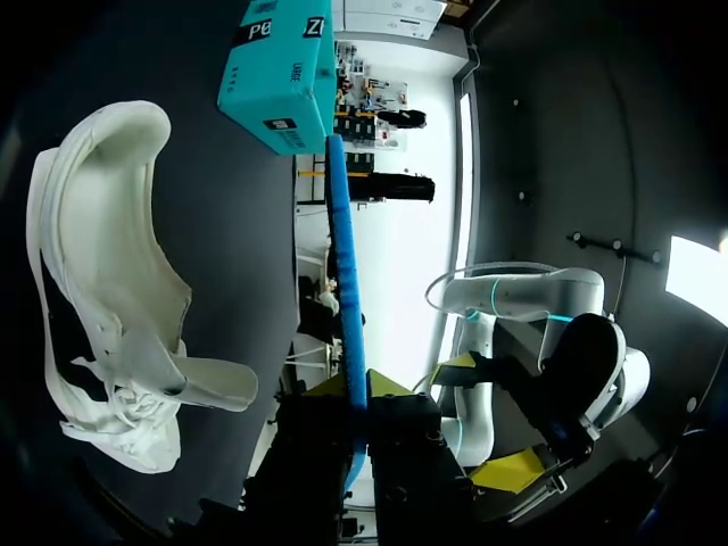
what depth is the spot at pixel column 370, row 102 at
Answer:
About 8.8 ft.
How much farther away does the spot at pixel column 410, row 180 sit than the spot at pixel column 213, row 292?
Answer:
About 6.1 ft.
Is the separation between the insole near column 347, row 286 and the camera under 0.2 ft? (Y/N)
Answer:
N.
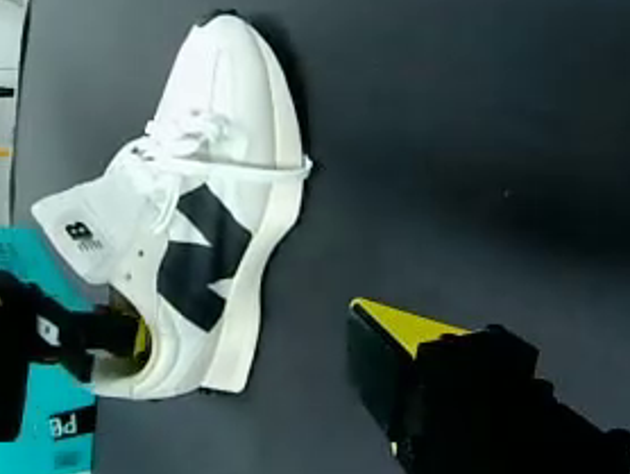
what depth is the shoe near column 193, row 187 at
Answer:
About 0.9 ft.
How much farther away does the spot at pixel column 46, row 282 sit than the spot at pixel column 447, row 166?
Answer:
About 1.3 ft.
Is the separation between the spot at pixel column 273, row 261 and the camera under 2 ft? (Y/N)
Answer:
Y.
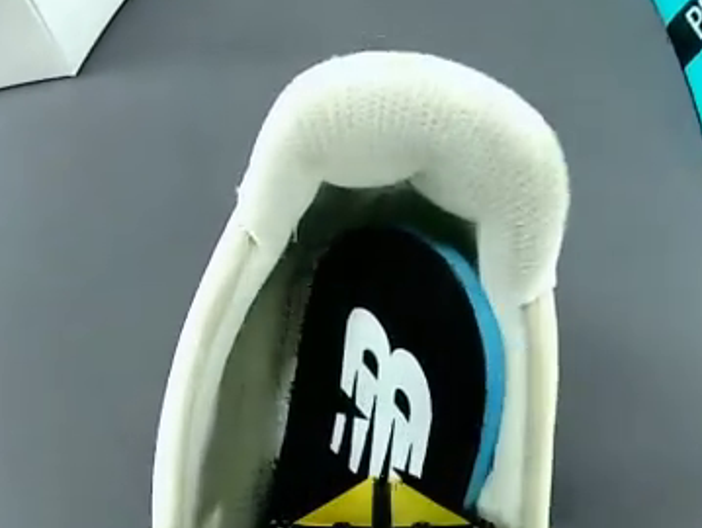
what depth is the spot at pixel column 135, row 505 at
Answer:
About 0.4 ft.
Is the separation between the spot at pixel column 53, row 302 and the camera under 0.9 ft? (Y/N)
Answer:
Y.
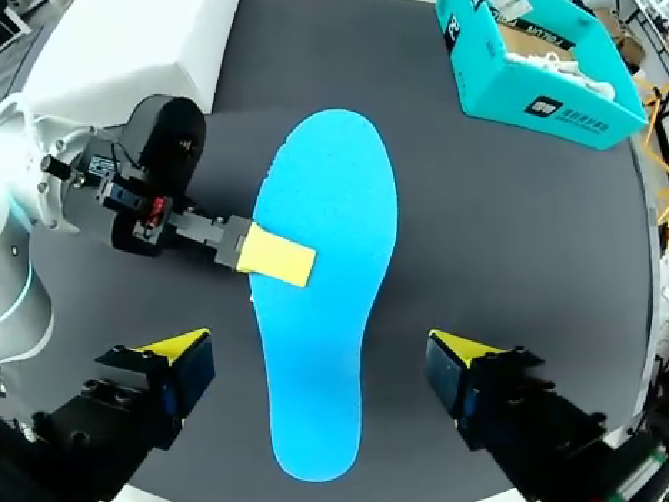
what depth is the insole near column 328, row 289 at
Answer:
About 0.5 ft.
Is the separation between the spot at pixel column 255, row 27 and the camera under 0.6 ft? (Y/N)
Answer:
N.
